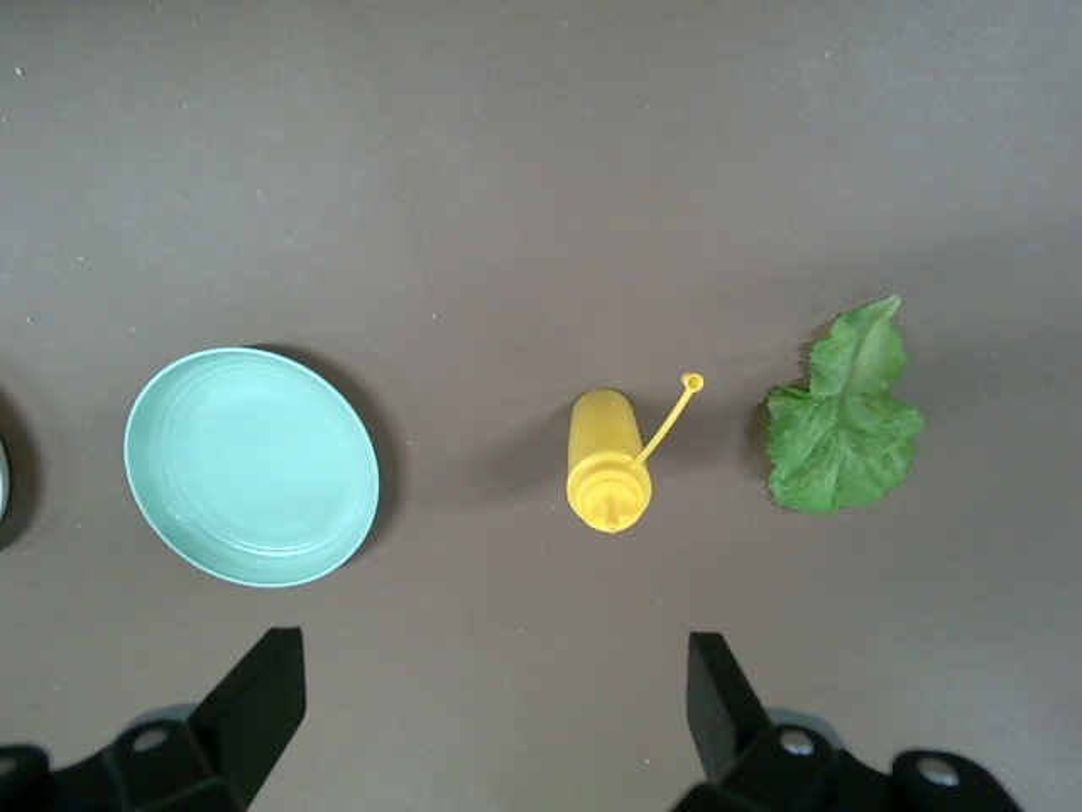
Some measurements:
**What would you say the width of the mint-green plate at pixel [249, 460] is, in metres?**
I'd estimate 0.198 metres.

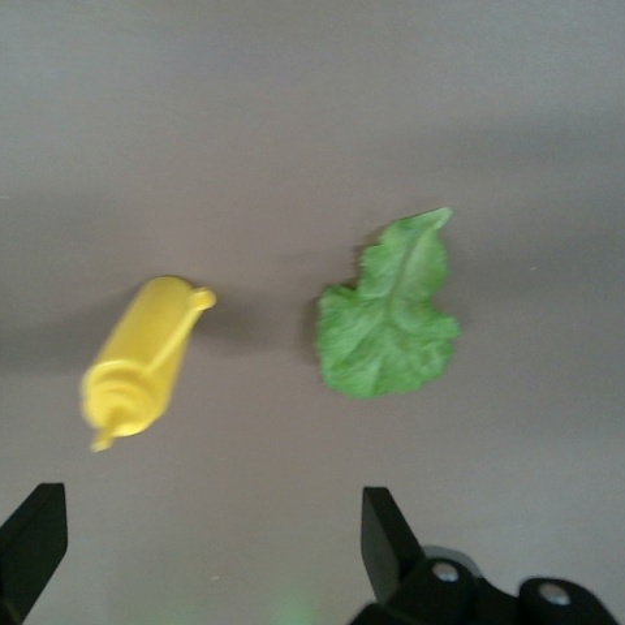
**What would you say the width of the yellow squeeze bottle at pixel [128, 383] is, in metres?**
I'd estimate 0.048 metres.

